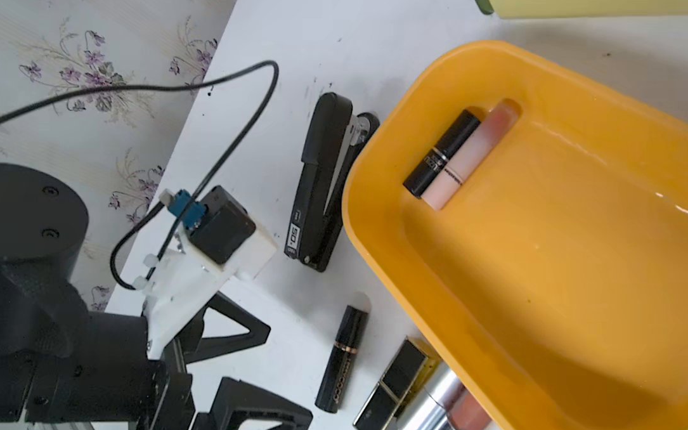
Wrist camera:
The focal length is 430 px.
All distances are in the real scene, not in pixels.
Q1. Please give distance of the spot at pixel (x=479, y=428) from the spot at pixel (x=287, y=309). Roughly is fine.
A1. 21 cm

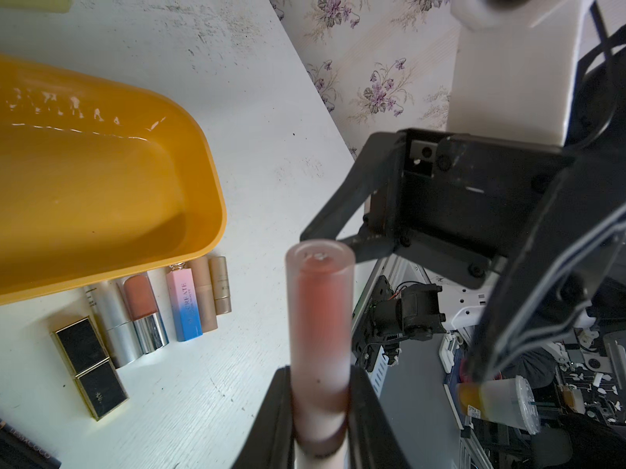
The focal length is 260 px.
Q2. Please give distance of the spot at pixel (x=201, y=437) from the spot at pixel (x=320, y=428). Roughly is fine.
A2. 28 cm

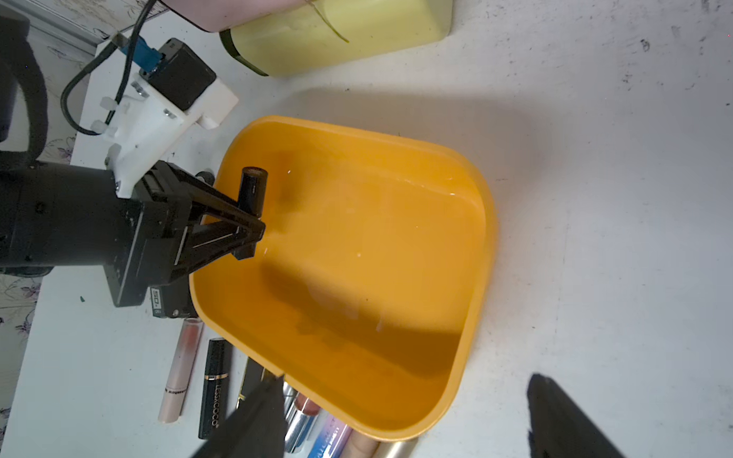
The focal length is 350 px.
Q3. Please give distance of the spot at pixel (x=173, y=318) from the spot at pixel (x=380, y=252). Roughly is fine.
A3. 28 cm

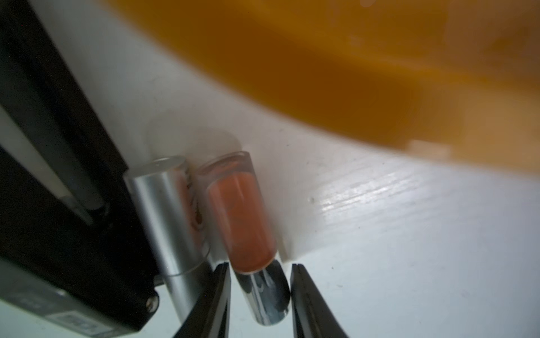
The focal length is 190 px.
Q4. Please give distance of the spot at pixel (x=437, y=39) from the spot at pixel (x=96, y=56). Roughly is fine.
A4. 12 cm

